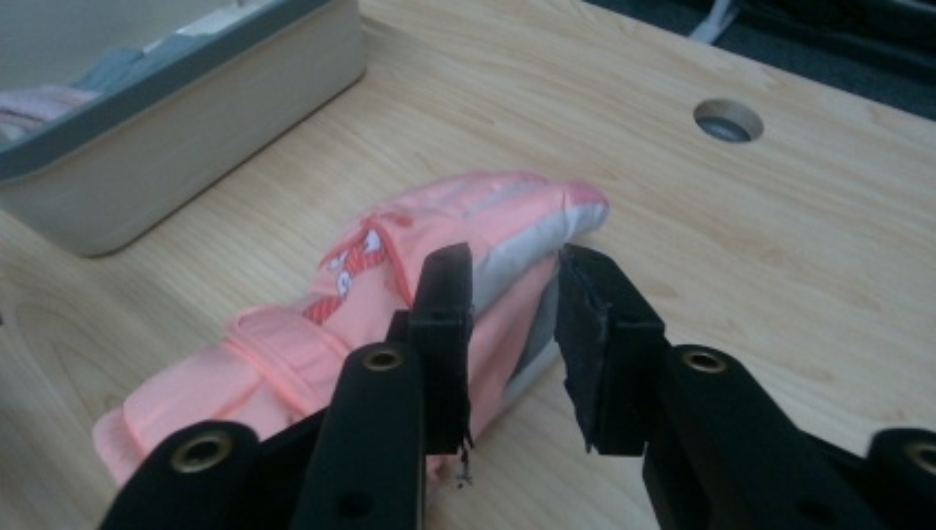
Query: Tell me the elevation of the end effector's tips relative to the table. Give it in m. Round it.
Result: ~0.14 meters.
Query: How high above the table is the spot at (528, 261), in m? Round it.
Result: ~0.08 meters.
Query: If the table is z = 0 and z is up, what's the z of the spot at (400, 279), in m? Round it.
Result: ~0.09 meters.
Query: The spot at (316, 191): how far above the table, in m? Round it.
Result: ~0.00 meters.
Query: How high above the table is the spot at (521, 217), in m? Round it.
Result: ~0.09 meters.
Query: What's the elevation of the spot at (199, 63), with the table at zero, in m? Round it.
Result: ~0.08 meters.
